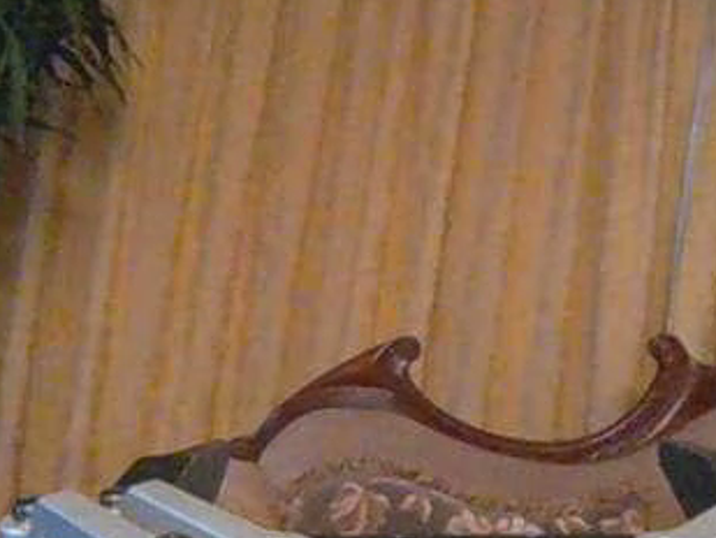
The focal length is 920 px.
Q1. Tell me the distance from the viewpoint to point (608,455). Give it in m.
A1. 1.893 m

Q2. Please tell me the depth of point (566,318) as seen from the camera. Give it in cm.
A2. 242.4 cm

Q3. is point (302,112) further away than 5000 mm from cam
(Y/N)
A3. N

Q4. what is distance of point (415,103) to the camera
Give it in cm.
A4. 242.4 cm

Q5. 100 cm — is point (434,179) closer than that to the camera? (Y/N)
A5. N

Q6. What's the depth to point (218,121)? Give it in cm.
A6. 245.4 cm

